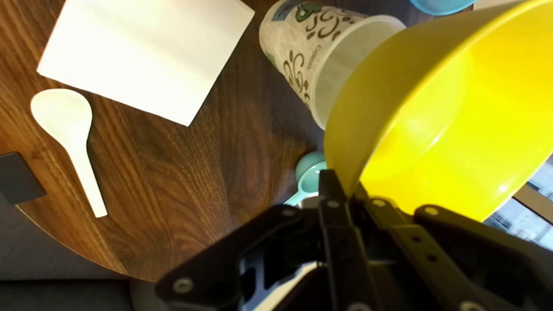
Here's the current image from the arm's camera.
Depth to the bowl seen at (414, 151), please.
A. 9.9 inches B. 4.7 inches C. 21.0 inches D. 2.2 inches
A
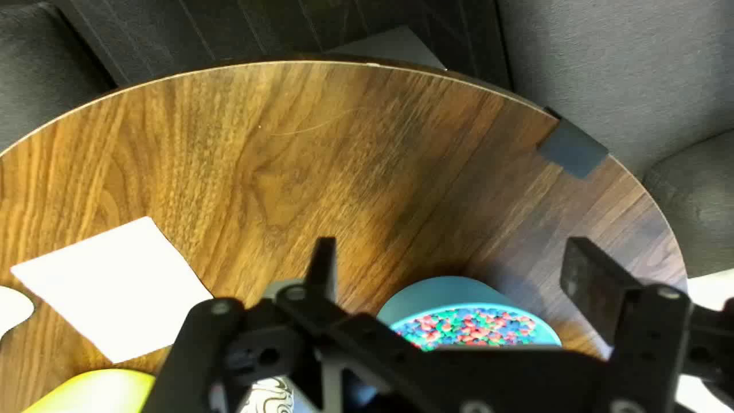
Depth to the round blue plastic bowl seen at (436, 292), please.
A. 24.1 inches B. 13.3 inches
B
